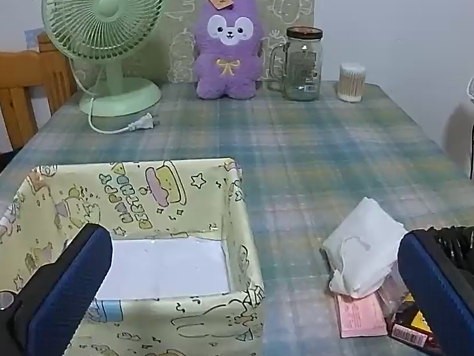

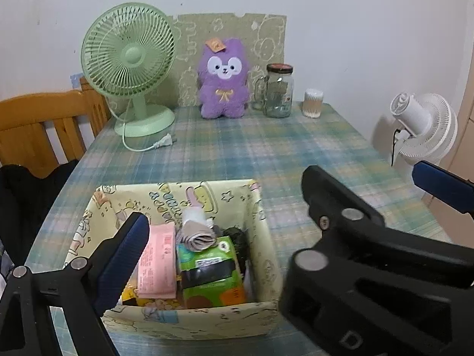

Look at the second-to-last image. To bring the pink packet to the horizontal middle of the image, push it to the left.
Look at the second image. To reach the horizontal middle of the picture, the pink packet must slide right.
